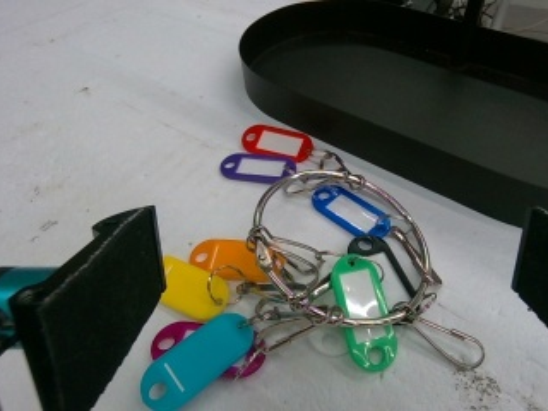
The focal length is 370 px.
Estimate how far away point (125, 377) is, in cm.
15.2
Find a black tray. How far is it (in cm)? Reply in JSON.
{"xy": [499, 115], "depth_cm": 26.1}
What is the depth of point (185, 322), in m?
0.163
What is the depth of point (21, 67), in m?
0.328
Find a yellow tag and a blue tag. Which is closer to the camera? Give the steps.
Yellow tag: pixel (187, 298), depth ≈ 16.9 cm
Blue tag: pixel (196, 362), depth ≈ 14.4 cm
Compare the depths: 14.4 < 16.9
Closer to the camera: blue tag
